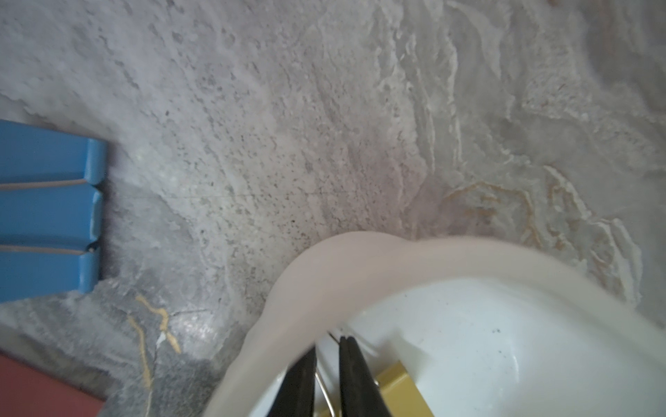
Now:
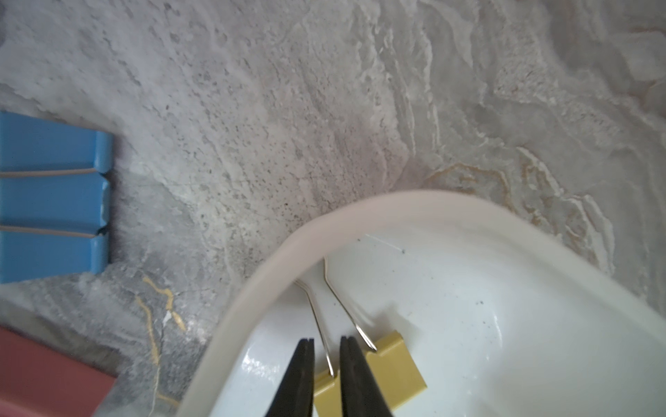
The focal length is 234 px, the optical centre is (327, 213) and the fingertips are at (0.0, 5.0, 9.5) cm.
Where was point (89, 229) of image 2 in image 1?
[78, 245]
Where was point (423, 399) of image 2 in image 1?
out of view
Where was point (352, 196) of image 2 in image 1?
[364, 214]
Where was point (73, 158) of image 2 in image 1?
[63, 168]
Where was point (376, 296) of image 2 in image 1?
[381, 322]
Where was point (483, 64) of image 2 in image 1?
[512, 75]
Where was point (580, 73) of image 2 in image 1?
[616, 88]
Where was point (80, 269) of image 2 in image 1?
[68, 287]
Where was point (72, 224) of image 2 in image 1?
[60, 240]
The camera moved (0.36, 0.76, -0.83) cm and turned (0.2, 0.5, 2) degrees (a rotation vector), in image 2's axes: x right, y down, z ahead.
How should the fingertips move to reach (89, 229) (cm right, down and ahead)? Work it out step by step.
Same point in image 1: (78, 245)
Lens distortion: small
With the camera's turn undone = (78, 245) rotated by (-0.2, -0.5, -2) degrees = (75, 255)
Disparity in y = 255 - 229 = 26 px
Pixels from centre = 255 - 213 = 42 px
Depth = (focal length * move down - pixels from centre * move ahead) / disparity = (234 * 0.76 - 42 * (-0.83)) / 26 = (177.84 - (-34.86)) / 26 = 212.7 / 26 = 8.2 cm
Right of the camera = (x - centre x) * depth / focal length = (89 - 327) * 8.2 / 234 = -8.3 cm
Down from the camera = (y - centre y) * depth / focal length = (229 - 213) * 8.2 / 234 = 0.6 cm
Offset = (right, down, depth) - fingertips = (-8.3, 0.6, 8.2) - (0.0, 5.0, 9.5) = (-8.3, -4.4, -1.3) cm
Between the fingers? no
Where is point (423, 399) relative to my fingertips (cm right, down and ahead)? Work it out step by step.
Same point in image 1: out of view, so can't triangulate
Estimated depth: about 13.2 cm
Right of the camera: about 5.5 cm
Down from the camera: about 9.9 cm
Offset = (right, down, depth) - fingertips = (5.5, 9.9, 13.2) - (0.0, 5.0, 9.5) = (5.5, 4.9, 3.7) cm
Between the fingers? no
